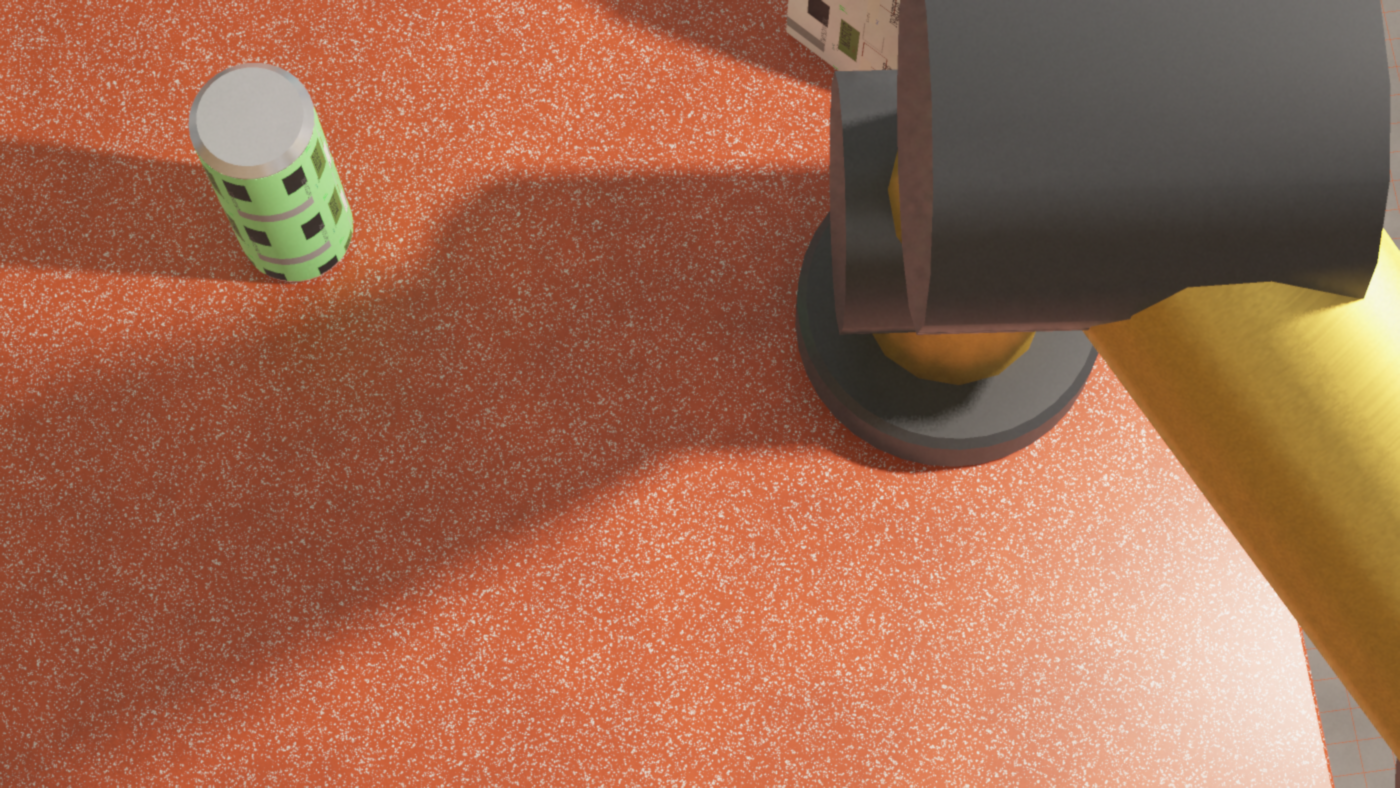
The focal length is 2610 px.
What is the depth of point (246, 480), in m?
1.186
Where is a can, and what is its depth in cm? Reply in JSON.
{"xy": [272, 170], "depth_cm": 109.0}
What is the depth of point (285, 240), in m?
1.160
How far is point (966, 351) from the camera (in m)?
1.117
